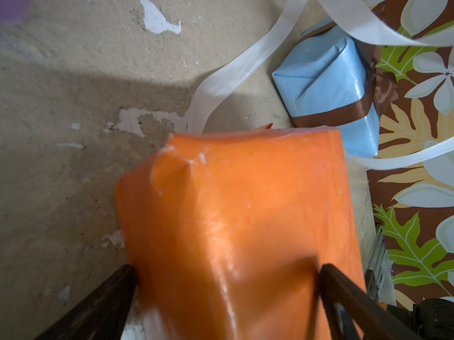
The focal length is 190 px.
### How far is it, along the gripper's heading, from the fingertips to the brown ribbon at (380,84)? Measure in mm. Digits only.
192

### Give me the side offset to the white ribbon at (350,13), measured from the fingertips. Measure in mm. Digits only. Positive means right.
108

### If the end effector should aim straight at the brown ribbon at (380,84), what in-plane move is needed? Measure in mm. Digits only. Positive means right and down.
(187, -68)

